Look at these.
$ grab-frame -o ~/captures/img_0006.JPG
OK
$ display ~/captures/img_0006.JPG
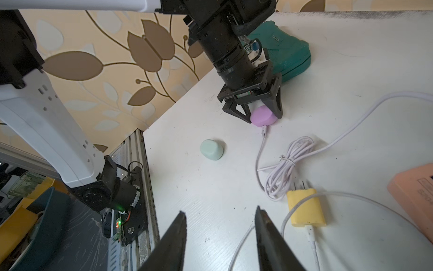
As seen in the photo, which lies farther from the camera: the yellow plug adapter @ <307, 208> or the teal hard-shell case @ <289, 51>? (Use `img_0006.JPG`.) Measured from the camera, the farther of the yellow plug adapter @ <307, 208> and the teal hard-shell case @ <289, 51> is the teal hard-shell case.
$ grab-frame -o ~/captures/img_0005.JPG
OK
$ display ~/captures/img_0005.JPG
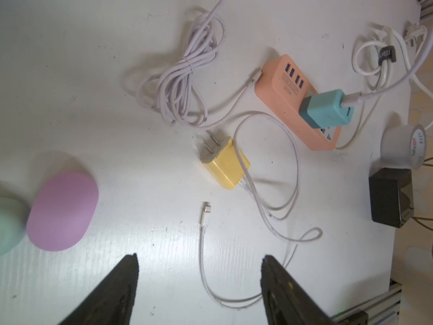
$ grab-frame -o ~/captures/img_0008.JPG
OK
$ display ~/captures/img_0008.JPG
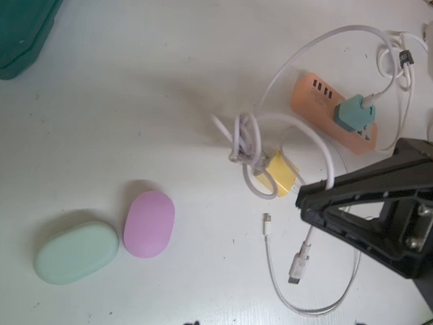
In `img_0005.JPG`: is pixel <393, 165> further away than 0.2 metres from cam Yes
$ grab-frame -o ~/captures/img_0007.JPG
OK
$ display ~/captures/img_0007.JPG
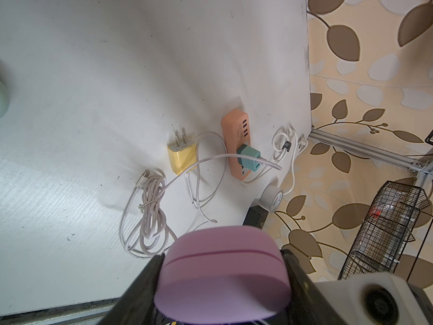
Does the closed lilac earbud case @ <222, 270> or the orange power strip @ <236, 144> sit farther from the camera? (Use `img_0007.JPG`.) Seen from the camera, of the closed lilac earbud case @ <222, 270> and the orange power strip @ <236, 144> the further one is the orange power strip.
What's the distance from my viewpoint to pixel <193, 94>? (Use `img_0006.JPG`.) Pixel <193, 94> sits 0.586 metres from the camera.
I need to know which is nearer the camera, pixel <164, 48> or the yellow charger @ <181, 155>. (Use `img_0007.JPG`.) When pixel <164, 48> and the yellow charger @ <181, 155> are compared by distance to the camera, the closer is pixel <164, 48>.
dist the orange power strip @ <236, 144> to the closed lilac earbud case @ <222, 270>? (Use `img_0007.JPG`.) Measured in 3D, the distance from the orange power strip @ <236, 144> to the closed lilac earbud case @ <222, 270> is 0.308 metres.
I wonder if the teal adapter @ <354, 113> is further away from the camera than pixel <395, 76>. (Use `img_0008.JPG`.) No
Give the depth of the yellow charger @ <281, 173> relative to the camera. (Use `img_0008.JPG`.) Along the camera's viewing axis, the yellow charger @ <281, 173> is 0.317 metres out.
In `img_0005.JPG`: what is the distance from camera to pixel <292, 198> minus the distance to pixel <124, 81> Pixel <292, 198> is more remote from the camera than pixel <124, 81> by 0.136 metres.
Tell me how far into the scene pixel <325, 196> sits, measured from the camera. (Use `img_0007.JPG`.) In camera coordinates, pixel <325, 196> has a depth of 0.747 metres.
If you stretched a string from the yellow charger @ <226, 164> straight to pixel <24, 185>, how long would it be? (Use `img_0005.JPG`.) The real-world distance between the yellow charger @ <226, 164> and pixel <24, 185> is approximately 0.183 metres.
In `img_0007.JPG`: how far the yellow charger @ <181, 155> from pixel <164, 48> The yellow charger @ <181, 155> and pixel <164, 48> sit about 0.134 metres from each other.
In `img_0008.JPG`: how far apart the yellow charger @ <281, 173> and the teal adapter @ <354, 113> Going straight from the yellow charger @ <281, 173> to the teal adapter @ <354, 113> covers 0.134 metres.
